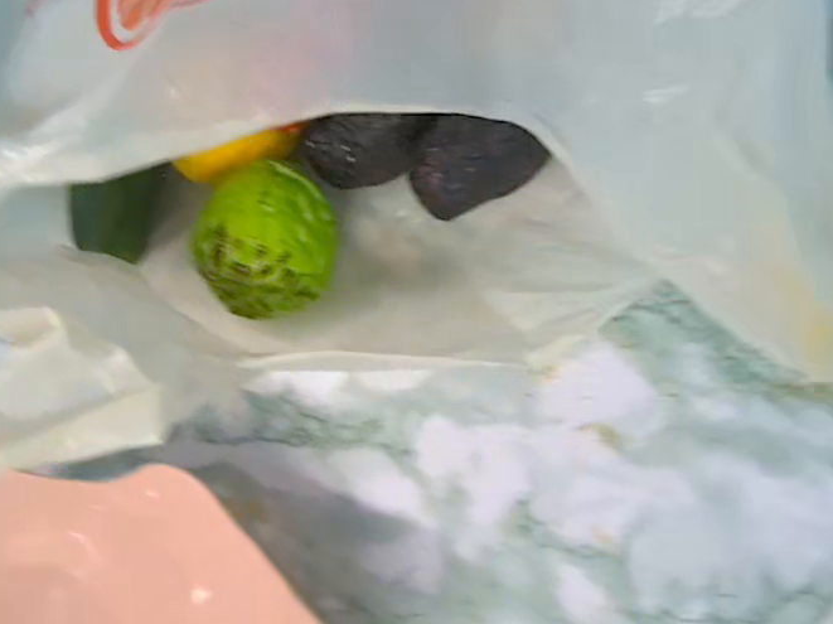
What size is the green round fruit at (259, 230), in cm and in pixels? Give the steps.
Real size ~ 6.7 cm
Opposite edges: (232, 174), (299, 309)
Size in the image = sqrt((299 - 232)**2 + (309 - 174)**2) = 151 px
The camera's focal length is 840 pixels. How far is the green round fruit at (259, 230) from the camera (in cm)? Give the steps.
Depth = focal length * real size / size in the image = 840 * 6.7 / 151 = 37.3 cm
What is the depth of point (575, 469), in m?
0.383
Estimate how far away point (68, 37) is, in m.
0.277
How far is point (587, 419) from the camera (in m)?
0.387
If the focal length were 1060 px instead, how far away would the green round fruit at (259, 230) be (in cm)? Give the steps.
Depth = focal length * real size / size in the image = 1060 * 6.7 / 151 = 47.0 cm
